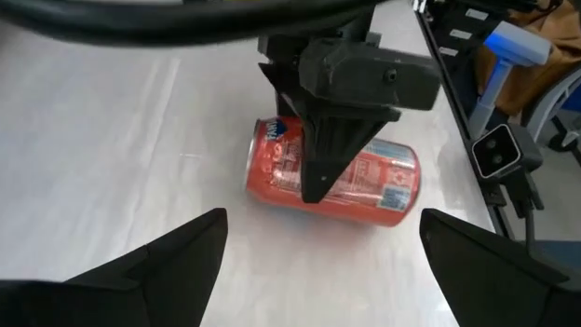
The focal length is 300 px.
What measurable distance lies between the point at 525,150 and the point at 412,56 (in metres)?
0.225

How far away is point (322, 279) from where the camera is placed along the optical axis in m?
0.218

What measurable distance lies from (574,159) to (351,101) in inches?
79.00

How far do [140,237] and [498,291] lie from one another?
0.680ft

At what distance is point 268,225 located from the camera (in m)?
0.232

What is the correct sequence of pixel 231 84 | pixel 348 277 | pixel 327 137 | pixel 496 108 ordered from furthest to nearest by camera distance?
1. pixel 496 108
2. pixel 231 84
3. pixel 348 277
4. pixel 327 137

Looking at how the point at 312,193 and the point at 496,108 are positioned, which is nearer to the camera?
the point at 312,193

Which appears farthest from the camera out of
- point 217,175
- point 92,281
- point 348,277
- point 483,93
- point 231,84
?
point 483,93

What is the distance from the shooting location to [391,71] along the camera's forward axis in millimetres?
107

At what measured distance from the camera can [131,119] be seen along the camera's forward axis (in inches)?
10.21

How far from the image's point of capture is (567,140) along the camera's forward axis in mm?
1560

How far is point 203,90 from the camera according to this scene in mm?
296

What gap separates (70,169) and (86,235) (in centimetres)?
5.6

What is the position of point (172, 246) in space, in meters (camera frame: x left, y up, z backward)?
(0.029, -0.020, -0.073)

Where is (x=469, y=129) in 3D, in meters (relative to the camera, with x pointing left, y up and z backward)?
(-0.212, 0.041, -0.352)

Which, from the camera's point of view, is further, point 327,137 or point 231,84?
point 231,84

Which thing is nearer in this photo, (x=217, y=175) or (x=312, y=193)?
(x=312, y=193)

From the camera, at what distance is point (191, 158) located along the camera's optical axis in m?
0.251

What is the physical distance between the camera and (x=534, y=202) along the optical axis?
0.256 metres

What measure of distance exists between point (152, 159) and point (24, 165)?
0.085m

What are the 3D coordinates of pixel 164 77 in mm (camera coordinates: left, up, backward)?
(123, 83, -295)

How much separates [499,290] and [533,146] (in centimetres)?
26.7

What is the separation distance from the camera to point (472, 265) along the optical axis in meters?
0.078
